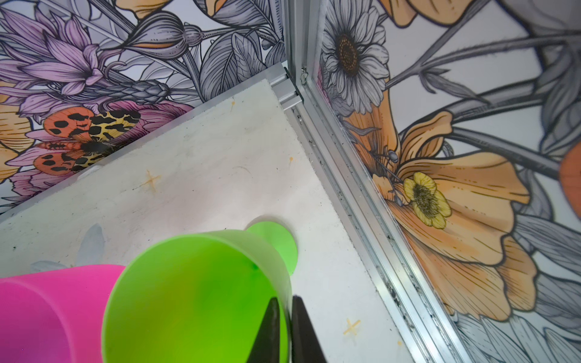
Work out how far left or right the fabric butterfly is from the claw. Answer in centimetres. Just the number. Use signs: + is right. Answer: -24.9
sideways + vertical offset from gripper axis to the adjoining stem @ (523, 156)
Answer in centimetres. Just the number. Use signs: + is right and up. Answer: 13.7, 5.1
Is it an upward or downward move in the gripper's image to point at the fabric butterfly? Answer: up
Tool tip moves 28 cm along its heading. Still short of the fabric butterfly afterwards? Answer: No.
